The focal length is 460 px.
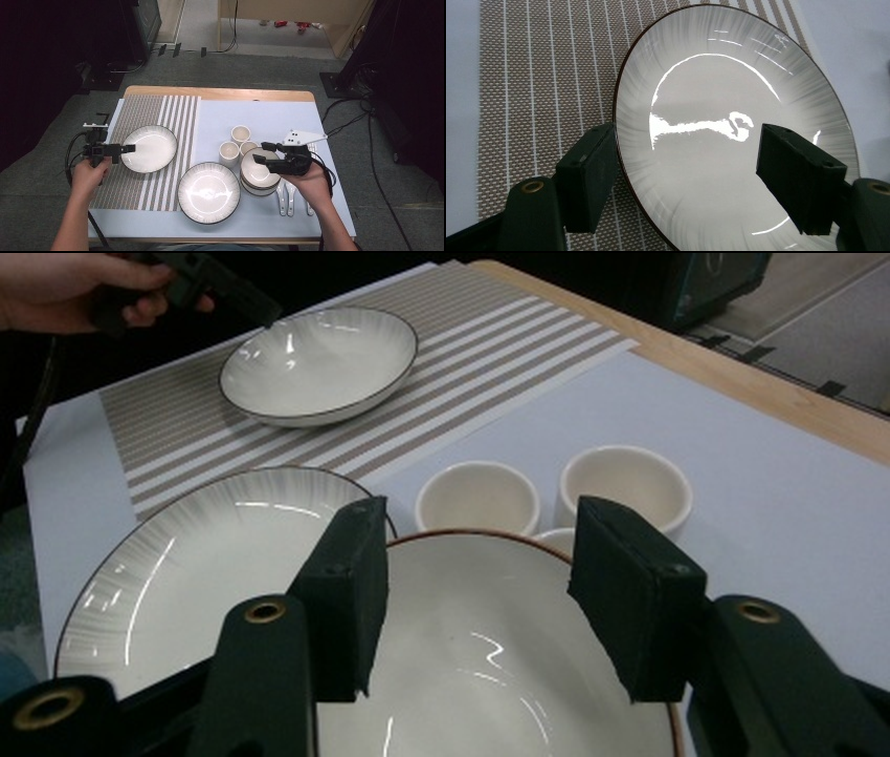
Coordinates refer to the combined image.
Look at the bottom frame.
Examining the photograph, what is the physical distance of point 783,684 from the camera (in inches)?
2.09

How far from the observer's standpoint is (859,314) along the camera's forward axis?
5.444ft

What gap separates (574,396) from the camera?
388 millimetres

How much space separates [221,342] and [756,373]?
0.588 m

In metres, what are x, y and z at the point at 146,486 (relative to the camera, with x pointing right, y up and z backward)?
(-0.239, 0.014, -0.364)

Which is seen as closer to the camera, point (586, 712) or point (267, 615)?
point (267, 615)

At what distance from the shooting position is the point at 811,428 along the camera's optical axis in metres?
0.365

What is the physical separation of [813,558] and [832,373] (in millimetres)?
1632

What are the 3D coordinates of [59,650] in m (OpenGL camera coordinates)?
(-0.194, -0.074, -0.229)

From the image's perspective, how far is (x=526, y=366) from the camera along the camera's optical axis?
424 millimetres

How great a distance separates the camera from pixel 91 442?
1.359 feet

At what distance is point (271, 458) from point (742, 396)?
0.408 metres

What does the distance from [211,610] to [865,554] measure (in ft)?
1.263

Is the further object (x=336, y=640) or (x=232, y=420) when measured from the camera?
(x=232, y=420)

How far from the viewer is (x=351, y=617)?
0.071 metres

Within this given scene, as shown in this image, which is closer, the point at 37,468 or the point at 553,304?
the point at 37,468

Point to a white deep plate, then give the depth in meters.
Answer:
[320,365], 0.455 meters

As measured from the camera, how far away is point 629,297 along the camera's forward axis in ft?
4.849
